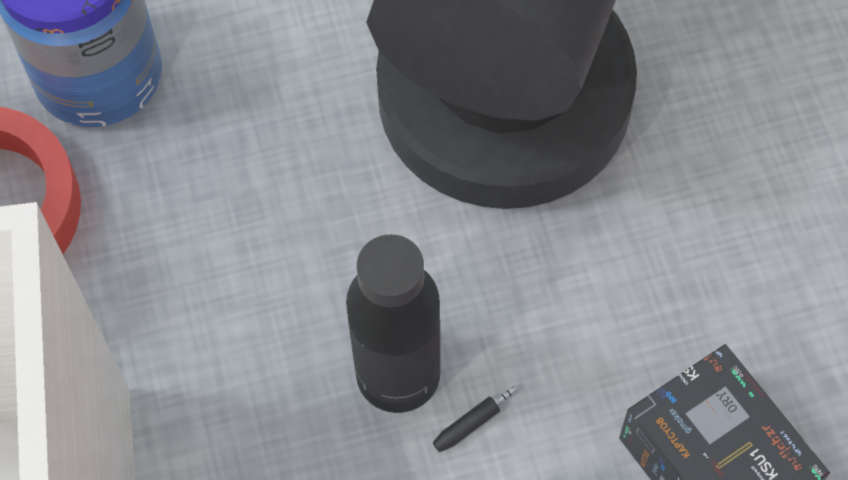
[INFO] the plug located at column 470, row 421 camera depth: 861mm
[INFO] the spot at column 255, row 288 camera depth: 903mm
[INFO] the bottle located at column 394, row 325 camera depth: 776mm
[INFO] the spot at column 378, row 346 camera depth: 790mm
